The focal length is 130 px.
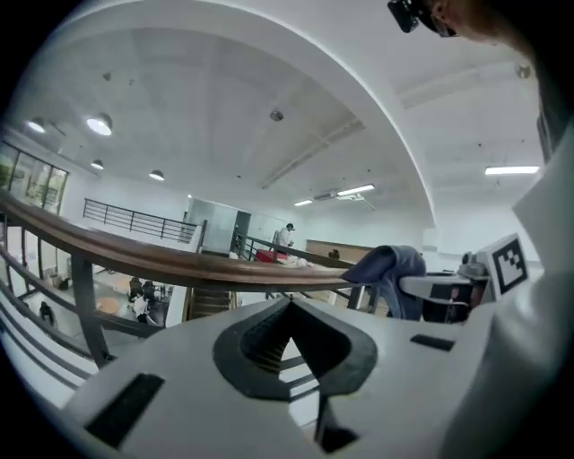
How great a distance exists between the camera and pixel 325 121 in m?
2.29

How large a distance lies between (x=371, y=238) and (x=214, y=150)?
6.38 m

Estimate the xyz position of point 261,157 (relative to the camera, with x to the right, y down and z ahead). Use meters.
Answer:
(-0.927, -2.466, 4.109)

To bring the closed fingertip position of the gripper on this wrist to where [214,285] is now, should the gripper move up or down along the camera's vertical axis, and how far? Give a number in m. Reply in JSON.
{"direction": "down", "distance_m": 0.083}

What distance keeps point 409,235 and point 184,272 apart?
4.97 metres

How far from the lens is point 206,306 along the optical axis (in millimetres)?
3610

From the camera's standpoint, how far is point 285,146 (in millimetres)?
3408

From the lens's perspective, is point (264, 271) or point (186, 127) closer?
point (264, 271)

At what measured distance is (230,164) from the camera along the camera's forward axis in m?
4.86

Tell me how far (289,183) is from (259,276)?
5598 mm

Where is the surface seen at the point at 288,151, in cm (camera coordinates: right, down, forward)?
(-3.1, -232.8, 361.4)

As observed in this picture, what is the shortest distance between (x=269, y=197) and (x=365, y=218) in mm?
4875

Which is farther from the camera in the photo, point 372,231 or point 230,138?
point 372,231

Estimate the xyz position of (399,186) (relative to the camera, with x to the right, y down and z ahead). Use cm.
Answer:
(341.5, -141.5, 340.0)

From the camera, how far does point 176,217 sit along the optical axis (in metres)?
5.06

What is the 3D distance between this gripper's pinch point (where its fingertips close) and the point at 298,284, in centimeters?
34.3

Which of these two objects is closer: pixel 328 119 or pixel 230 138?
pixel 328 119

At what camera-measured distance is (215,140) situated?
343.5 centimetres

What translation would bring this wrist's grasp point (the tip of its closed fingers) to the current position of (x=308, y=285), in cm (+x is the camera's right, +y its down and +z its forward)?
(6.1, 13.8, 34.5)

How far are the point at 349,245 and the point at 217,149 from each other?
6.08 meters

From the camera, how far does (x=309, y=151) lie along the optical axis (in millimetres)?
3163

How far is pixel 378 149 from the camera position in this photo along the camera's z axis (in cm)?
246.1

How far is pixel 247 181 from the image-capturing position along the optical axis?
6220 millimetres

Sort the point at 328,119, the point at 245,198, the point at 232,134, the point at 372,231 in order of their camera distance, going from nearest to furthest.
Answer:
the point at 328,119 < the point at 232,134 < the point at 372,231 < the point at 245,198

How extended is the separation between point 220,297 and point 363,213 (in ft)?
20.05

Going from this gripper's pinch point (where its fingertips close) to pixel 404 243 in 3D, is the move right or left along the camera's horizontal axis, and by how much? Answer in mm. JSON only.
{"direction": "right", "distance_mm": 3538}

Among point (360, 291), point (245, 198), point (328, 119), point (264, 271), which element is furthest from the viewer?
point (245, 198)
